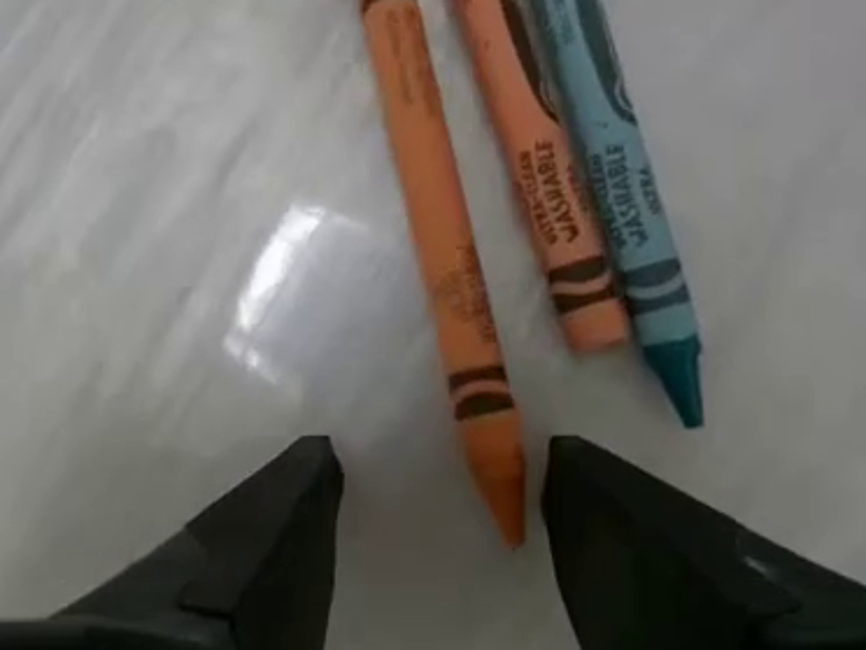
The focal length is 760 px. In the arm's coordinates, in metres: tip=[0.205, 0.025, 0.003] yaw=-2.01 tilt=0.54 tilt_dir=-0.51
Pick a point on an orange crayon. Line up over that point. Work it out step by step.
Orange crayon: pixel (434, 241)
Where the gripper would land: (440, 468)
Error right in the image: about -0.002 m
Error up in the image: about 0.030 m
Image right, in the arm's axes = (cos(yaw), sin(yaw)) = (cos(-2.01), sin(-2.01)) = (-0.425, -0.905)
Image up, in the arm's axes = (-sin(yaw), cos(yaw)) = (0.905, -0.425)
Move = error right * image right + error up * image up = -0.002 * (-0.425, -0.905) + 0.030 * (0.905, -0.425) = (0.028, -0.011) m
New position = tip + move = (0.205, 0.025) + (0.028, -0.011) = (0.233, 0.014) m
Distance to move = sqrt(0.028^2 + (-0.011)^2) = 0.030 m
Lined up to begin with (within 0.02 m)? 0.030 >= 0.02, so no
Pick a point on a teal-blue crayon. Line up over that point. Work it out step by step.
Teal-blue crayon: pixel (615, 147)
Where the gripper would land: (440, 468)
Error right in the image: about 0.022 m
Error up in the image: about 0.042 m
Image right, in the arm's axes = (cos(yaw), sin(yaw)) = (cos(-2.01), sin(-2.01)) = (-0.425, -0.905)
Image up, in the arm's axes = (-sin(yaw), cos(yaw)) = (0.905, -0.425)
Move = error right * image right + error up * image up = 0.022 * (-0.425, -0.905) + 0.042 * (0.905, -0.425) = (0.029, -0.038) m
New position = tip + move = (0.205, 0.025) + (0.029, -0.038) = (0.234, -0.013) m
Distance to move = sqrt(0.029^2 + (-0.038)^2) = 0.048 m
Lined up to begin with (within 0.02 m)? 0.048 >= 0.02, so no
